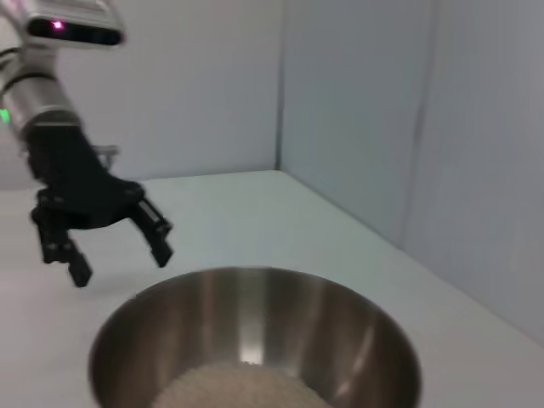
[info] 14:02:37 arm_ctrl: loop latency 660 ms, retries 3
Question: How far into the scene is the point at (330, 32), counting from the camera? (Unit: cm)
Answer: 79.6

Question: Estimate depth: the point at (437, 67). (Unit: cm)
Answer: 60.4

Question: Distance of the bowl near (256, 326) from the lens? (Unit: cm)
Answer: 47.2

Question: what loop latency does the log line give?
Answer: the loop latency is 660 ms.

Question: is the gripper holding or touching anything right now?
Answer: no, the black gripper is open and empty.

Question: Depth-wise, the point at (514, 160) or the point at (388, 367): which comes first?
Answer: point at (388, 367)

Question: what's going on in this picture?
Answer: a robot arm with a black gripper hangs over a white surface, with a shiny metal bowl holding something pale and grainy up front and plain light walls behind.

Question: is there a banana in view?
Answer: no, no banana here

